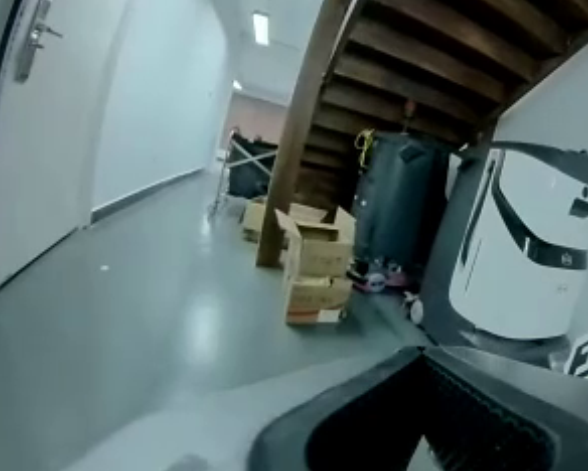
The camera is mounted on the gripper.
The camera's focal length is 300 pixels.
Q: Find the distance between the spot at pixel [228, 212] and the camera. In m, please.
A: 3.174
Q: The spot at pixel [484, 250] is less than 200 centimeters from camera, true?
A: Yes
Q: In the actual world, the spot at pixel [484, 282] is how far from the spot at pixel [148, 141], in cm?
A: 278.9
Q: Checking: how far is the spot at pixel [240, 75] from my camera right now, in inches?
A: 162.5
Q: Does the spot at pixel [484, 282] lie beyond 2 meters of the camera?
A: No
